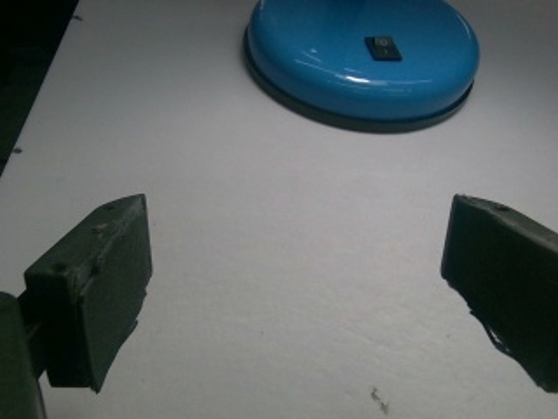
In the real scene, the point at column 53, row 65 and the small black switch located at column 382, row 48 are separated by 188 mm, point to point.
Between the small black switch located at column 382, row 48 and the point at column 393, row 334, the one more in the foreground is the point at column 393, row 334.
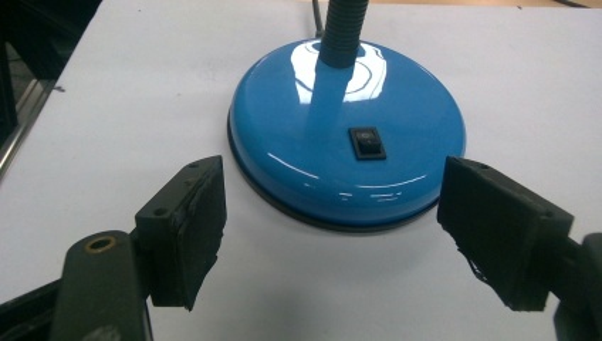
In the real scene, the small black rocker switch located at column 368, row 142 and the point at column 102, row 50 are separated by 210 mm, point to point.
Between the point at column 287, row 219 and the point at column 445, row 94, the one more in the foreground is the point at column 287, row 219.
